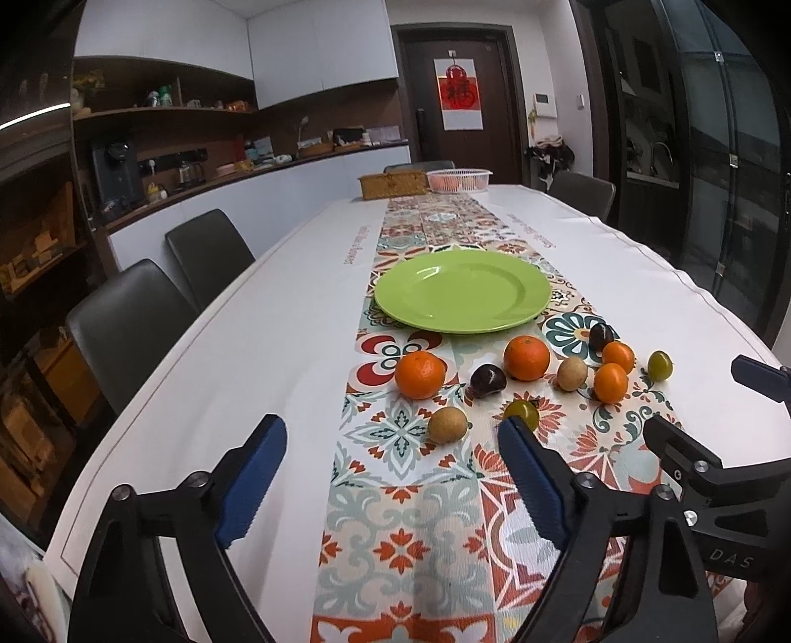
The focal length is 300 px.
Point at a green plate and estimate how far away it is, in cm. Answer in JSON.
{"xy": [451, 291], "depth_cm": 37.9}
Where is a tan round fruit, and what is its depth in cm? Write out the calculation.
Location: (449, 423)
Endpoints: (427, 430), (467, 420)
Size in pixels = √((467 − 427)² + (430 − 420)²) = 41 px
True size ≈ 2.8 cm
Depth = focal length × true size / size in pixels = 300 × 2.8 / 41 = 20.5 cm
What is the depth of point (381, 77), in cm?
146.7
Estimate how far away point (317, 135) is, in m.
1.921
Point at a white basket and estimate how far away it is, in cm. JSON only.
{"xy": [446, 181], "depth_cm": 104.4}
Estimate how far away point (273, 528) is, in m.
0.162
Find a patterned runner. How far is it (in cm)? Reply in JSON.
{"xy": [432, 550], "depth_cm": 14.3}
